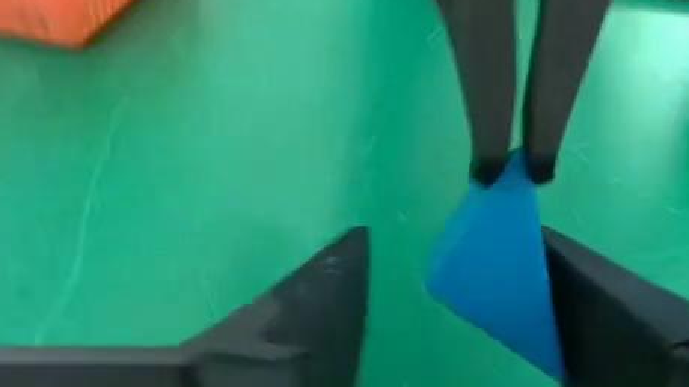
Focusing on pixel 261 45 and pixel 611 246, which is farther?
pixel 261 45

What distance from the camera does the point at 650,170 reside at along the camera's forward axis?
0.206 m

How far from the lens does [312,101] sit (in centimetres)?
21.6

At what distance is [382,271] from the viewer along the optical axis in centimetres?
16.1

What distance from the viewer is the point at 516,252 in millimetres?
82

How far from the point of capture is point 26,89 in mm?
204

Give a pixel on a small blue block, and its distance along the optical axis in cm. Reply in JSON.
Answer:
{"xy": [495, 264], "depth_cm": 8.3}

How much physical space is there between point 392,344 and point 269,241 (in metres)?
0.052

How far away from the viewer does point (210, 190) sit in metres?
0.178

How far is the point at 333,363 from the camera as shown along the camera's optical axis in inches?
2.96

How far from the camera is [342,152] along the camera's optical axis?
19.7 centimetres

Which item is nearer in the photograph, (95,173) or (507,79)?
(507,79)

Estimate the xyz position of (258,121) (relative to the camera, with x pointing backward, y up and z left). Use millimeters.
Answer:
(-205, 30, 35)

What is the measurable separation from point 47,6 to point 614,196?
244 millimetres

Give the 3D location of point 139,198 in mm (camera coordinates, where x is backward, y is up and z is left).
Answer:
(-174, -1, 69)

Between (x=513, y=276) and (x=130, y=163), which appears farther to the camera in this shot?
(x=130, y=163)

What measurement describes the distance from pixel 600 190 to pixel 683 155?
60mm
